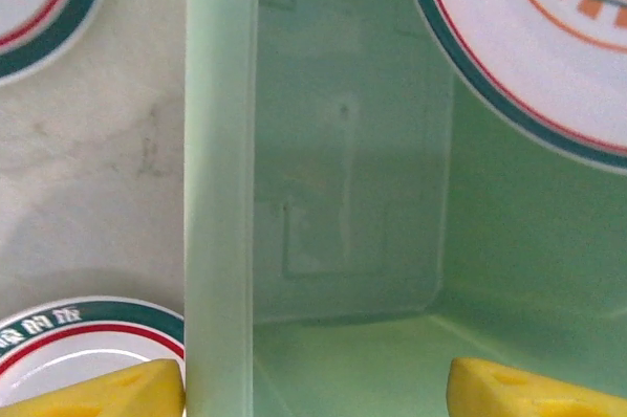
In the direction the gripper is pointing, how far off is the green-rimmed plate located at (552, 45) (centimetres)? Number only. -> 6.3
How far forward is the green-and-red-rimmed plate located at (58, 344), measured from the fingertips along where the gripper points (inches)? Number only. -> 4.8
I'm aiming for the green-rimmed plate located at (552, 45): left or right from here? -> right
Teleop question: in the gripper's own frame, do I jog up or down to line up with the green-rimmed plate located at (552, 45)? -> up
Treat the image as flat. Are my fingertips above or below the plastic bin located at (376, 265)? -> below
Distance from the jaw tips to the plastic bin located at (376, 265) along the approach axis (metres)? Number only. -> 0.209
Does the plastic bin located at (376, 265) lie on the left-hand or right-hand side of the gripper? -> right
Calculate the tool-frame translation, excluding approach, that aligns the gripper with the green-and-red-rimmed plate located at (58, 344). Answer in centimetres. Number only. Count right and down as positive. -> -15.3, 10.0
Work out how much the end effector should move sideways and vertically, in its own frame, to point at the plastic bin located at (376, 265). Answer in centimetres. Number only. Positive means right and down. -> 5.1, 9.9
